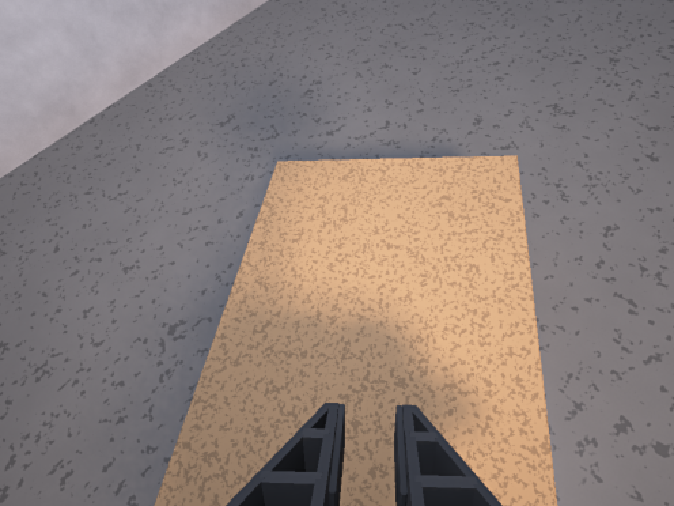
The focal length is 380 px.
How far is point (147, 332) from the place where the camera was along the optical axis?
290mm

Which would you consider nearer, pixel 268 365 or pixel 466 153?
pixel 268 365

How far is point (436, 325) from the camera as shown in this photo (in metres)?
0.171

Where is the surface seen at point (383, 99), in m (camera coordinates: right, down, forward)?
(0.049, -0.153, 0.380)

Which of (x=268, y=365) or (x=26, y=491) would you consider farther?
(x=26, y=491)

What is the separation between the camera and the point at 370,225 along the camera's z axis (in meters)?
0.212

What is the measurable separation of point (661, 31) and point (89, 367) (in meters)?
0.578

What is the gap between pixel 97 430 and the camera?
25.8 cm

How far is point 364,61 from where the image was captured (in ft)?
1.392

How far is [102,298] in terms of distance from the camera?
31.7 centimetres

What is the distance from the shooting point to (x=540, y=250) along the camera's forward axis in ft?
0.827

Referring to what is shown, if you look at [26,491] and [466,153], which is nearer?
[26,491]

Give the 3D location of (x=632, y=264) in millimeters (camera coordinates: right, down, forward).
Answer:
(193, 8, 231)

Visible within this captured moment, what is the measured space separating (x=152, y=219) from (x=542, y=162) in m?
0.334

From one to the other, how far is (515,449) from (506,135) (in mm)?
264

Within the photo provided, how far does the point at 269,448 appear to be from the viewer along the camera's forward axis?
6.32 inches

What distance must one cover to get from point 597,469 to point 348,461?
0.132 metres
